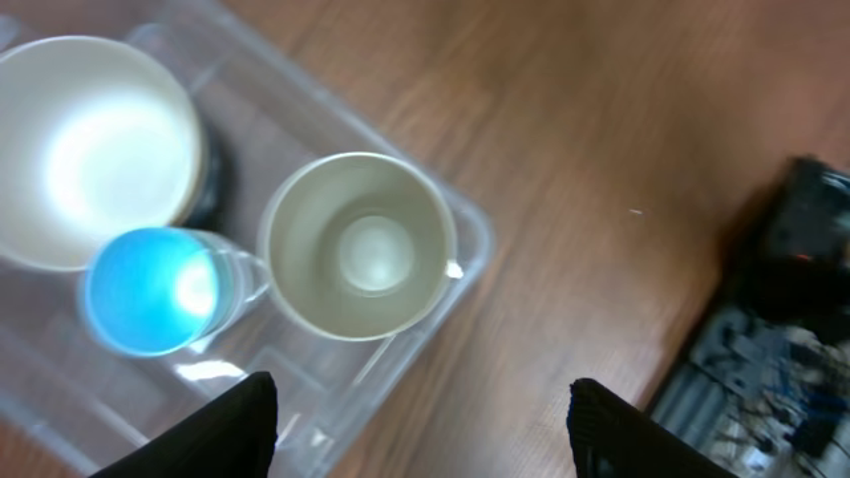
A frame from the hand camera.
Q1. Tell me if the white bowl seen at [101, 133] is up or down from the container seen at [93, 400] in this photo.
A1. Up.

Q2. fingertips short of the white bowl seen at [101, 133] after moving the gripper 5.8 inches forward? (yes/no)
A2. Yes.

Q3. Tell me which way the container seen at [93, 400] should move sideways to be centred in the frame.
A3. Right.

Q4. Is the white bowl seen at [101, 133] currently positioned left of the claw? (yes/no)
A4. Yes.

